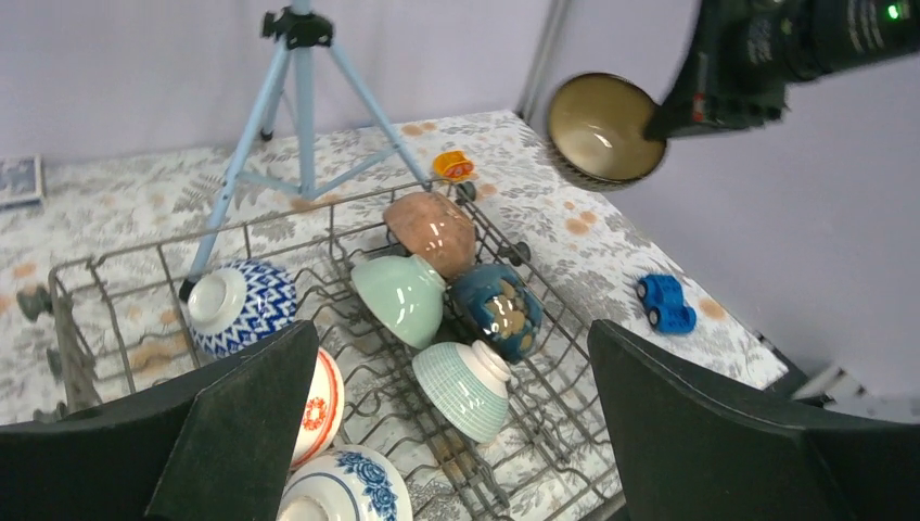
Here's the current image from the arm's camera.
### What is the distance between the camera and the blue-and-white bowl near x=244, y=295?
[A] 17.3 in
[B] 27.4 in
A

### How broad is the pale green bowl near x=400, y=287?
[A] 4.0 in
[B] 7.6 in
A

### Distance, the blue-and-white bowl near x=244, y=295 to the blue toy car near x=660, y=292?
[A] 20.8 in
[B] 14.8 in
A

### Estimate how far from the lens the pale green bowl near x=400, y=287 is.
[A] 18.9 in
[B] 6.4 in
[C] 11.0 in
A

